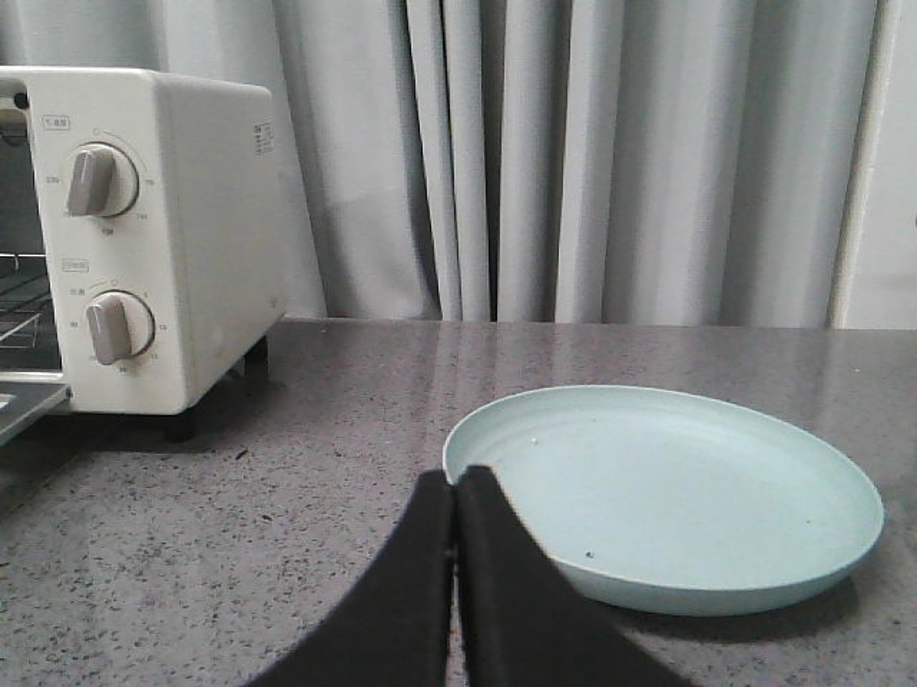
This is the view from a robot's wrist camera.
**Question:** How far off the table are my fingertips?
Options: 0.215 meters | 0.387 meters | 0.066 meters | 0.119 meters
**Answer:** 0.119 meters

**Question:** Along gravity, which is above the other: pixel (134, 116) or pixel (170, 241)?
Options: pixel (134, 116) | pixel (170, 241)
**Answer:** pixel (134, 116)

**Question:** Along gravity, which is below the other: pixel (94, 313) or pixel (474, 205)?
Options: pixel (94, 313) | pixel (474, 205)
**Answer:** pixel (94, 313)

